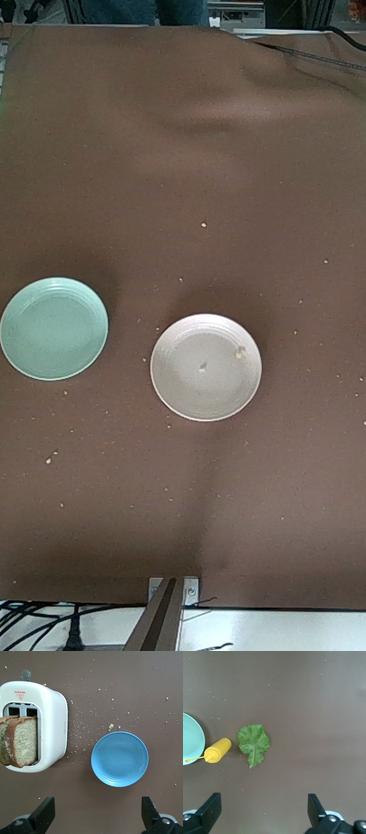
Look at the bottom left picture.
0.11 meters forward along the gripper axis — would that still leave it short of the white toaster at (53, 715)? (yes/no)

Yes.

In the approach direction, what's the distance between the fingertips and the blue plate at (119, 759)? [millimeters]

Approx. 361 millimeters.

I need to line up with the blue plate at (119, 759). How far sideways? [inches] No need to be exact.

2 inches right.

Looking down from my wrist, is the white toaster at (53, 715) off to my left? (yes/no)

Yes.

